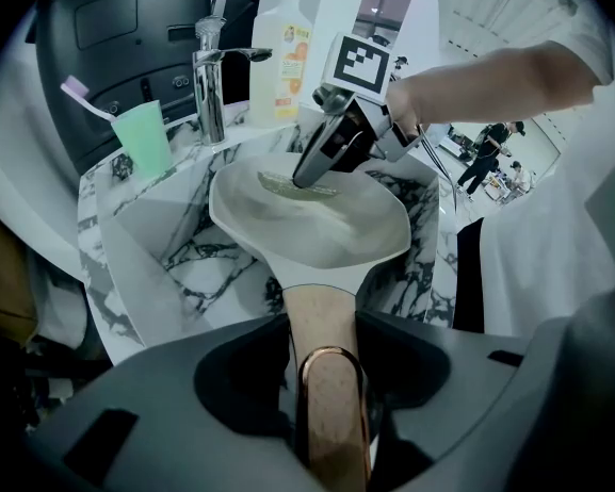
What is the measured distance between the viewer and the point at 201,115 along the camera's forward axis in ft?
0.60

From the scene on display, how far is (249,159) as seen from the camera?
0.898 ft

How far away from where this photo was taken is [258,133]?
267 mm

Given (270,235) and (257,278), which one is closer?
(257,278)

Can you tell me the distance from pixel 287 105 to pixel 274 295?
363 millimetres

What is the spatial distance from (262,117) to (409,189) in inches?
13.18

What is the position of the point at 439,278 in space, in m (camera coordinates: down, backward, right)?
(0.028, -0.110, 0.109)

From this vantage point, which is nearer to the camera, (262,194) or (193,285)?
(193,285)

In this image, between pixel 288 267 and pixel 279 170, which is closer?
pixel 288 267

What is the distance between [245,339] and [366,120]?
210 mm

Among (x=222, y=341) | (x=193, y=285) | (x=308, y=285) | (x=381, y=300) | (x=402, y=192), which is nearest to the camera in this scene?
(x=222, y=341)

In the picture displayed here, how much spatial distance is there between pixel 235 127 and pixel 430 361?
41.5 cm

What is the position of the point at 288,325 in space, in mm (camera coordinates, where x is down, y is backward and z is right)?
(54, -104, -13)

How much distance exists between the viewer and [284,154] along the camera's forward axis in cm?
31.8

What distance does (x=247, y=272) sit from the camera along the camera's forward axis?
0.26 m

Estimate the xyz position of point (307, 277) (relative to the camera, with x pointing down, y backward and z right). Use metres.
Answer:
(0.025, -0.125, 0.000)

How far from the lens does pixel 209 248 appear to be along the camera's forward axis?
0.898ft

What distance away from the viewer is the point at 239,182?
10.32 inches

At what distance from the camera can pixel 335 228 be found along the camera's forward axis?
12.60 inches

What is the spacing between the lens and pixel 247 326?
0.243 ft

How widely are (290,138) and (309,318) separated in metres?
0.38

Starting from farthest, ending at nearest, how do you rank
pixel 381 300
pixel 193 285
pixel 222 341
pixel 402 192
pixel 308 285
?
pixel 402 192
pixel 193 285
pixel 381 300
pixel 308 285
pixel 222 341

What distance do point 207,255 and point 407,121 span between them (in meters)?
0.37
